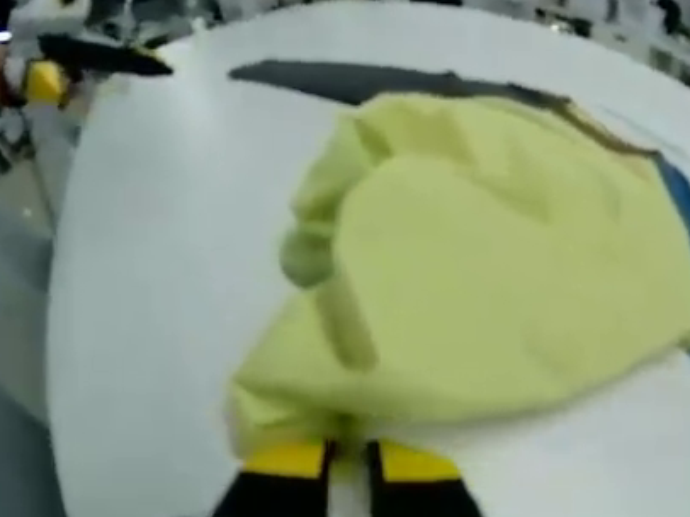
Compared with pixel (269, 315), pixel (124, 261) is farther from the lens by 4.2 cm.
Of pixel (420, 155) and pixel (607, 463), the more remote from the camera is pixel (420, 155).
By my estimate, pixel (478, 453) is 11.1 cm from the camera.
Between pixel (101, 218) and pixel (376, 106), the one more in the foreground is pixel (376, 106).
Between pixel (376, 106) and pixel (478, 453), the distance is 17.8 cm.
The Euclidean distance from pixel (101, 218) to pixel (124, 261) measures 8.3 cm.
Pixel (420, 155) and pixel (607, 463) sit about 18.2 cm from each other.
